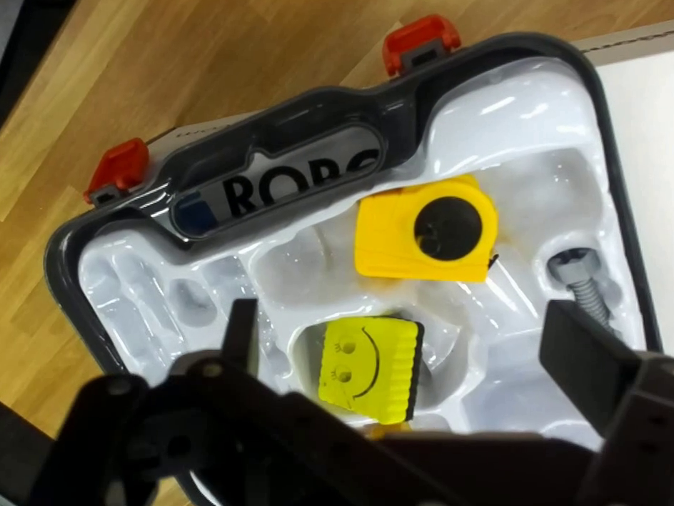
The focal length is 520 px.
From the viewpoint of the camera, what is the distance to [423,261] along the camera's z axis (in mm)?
240

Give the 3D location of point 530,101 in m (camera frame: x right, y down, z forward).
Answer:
(0.073, -0.057, 0.204)

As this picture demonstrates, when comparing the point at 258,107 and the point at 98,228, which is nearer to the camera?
the point at 98,228

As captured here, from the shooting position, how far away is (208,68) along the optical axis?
36.1 cm

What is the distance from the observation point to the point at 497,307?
0.910 feet

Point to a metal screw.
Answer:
(591,299)

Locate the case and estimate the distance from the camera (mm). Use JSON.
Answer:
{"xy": [512, 102], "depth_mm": 204}

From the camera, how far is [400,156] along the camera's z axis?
22.7 centimetres

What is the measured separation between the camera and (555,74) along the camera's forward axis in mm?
204

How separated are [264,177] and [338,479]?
0.21 m

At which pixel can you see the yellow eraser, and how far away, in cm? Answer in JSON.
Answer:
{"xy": [352, 366], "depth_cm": 26.3}

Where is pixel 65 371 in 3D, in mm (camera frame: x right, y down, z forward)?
(-262, 114, 491)

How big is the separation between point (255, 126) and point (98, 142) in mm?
223

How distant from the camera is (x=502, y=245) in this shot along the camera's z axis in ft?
0.84

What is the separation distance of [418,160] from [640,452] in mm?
156

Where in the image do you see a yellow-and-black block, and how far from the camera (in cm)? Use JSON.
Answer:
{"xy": [376, 237], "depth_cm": 24.0}

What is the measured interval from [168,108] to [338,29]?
0.13m

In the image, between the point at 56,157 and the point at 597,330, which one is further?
the point at 56,157

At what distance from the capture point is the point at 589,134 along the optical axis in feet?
0.68

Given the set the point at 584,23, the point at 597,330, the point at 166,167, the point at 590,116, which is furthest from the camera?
the point at 584,23

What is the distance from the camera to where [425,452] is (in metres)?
0.09
